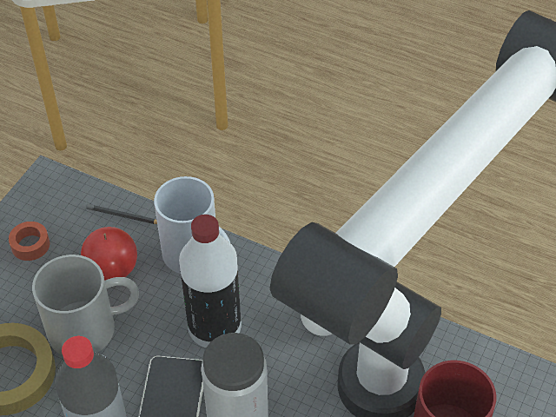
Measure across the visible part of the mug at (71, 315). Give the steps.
Real size ≈ 11.9 cm
Endpoints: (54, 350), (97, 265)
Apparent size = √((97 - 54)² + (350 - 265)²) = 95 px
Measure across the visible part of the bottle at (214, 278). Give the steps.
Real size ≈ 6.2 cm
Endpoints: (182, 283), (237, 276)
Apparent size = √((237 - 182)² + (283 - 276)²) = 55 px
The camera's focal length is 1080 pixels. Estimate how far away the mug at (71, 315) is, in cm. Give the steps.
Depth = focal length × real size / apparent size = 1080 × 11.9 / 95 = 135.3 cm
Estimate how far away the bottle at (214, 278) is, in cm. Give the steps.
Depth = focal length × real size / apparent size = 1080 × 6.2 / 55 = 121.7 cm
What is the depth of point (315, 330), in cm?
128.5
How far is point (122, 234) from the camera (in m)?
1.338
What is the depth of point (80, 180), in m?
1.472
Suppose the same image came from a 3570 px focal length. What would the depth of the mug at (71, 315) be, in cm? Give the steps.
Depth = focal length × real size / apparent size = 3570 × 11.9 / 95 = 447.2 cm
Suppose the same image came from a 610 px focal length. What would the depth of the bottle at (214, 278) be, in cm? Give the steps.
Depth = focal length × real size / apparent size = 610 × 6.2 / 55 = 68.8 cm
